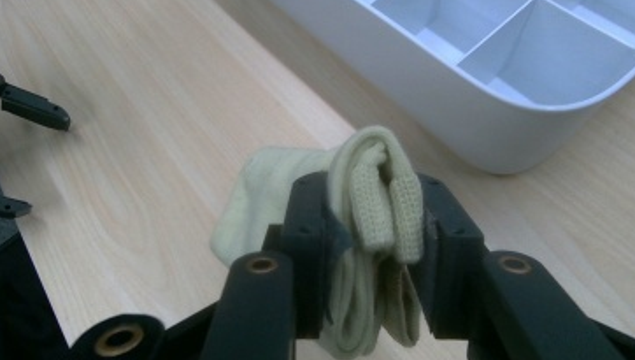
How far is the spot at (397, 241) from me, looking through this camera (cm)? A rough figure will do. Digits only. 8
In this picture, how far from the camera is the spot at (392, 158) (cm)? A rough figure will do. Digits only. 9
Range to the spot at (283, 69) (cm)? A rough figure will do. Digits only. 28
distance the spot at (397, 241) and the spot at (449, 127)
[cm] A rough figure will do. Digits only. 13
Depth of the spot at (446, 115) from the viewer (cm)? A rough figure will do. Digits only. 19
